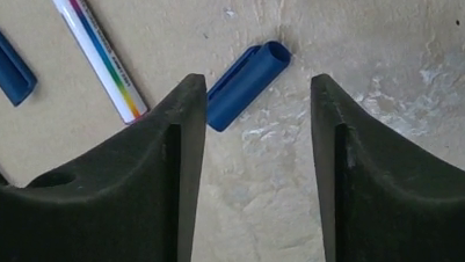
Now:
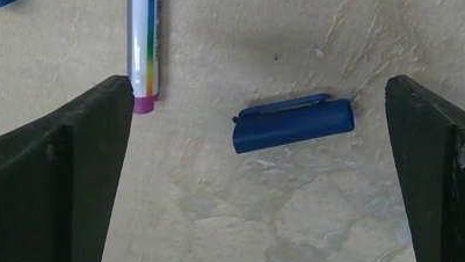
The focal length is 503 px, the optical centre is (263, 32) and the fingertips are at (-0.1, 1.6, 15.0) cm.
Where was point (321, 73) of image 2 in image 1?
[244, 29]
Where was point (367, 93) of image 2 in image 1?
[286, 27]
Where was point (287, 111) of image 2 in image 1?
[234, 76]
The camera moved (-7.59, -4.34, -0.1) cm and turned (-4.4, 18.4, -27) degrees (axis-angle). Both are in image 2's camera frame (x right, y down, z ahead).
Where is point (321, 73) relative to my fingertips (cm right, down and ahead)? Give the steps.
Match in image 1: (244, 29)
Lens distortion: small
Corrected for the turn = (244, 29) rotated by (4.4, -18.4, 27) degrees = (93, -58)
Shift in x = 93 - 321 = -228 px
Pixels from centre = 93 - 263 = -170 px
Depth = (focal length · move right - pixels from centre · move ahead) / shift = (503 · (-7.59) - (-170) · (-0.1)) / (-228) = (-3817.77 - 17) / (-228) = -3834.77 / (-228) = 16.8 cm
Right of the camera = (x - centre x) · depth / focal length = (321 - 263) · 16.8 / 503 = 1.9 cm
Down from the camera = (y - centre y) · depth / focal length = (73 - 32) · 16.8 / 503 = 1.4 cm
From the fingertips = (right, down, depth) - fingertips = (1.9, 1.4, 16.8) - (-0.1, 1.6, 15.0) = (2.0, -0.2, 1.8) cm
Is that point where the fingertips would close? maybe
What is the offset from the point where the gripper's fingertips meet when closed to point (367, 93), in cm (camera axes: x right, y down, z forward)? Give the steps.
Match in image 1: (286, 27)
Lens distortion: small
Corrected for the turn = (286, 27) rotated by (4.4, -18.4, 27) degrees = (136, -39)
Shift in x = 136 - 367 = -231 px
Pixels from centre = 136 - 263 = -127 px
Depth = (focal length · move right - pixels from centre · move ahead) / shift = (503 · (-7.59) - (-127) · (-0.1)) / (-231) = (-3817.77 - 12.7) / (-231) = -3830.47 / (-231) = 16.6 cm
Right of the camera = (x - centre x) · depth / focal length = (367 - 263) · 16.6 / 503 = 3.4 cm
Down from the camera = (y - centre y) · depth / focal length = (93 - 32) · 16.6 / 503 = 2.0 cm
From the fingertips = (right, down, depth) - fingertips = (3.4, 2.0, 16.6) - (-0.1, 1.6, 15.0) = (3.5, 0.4, 1.6) cm
Is that point where the fingertips would close? maybe
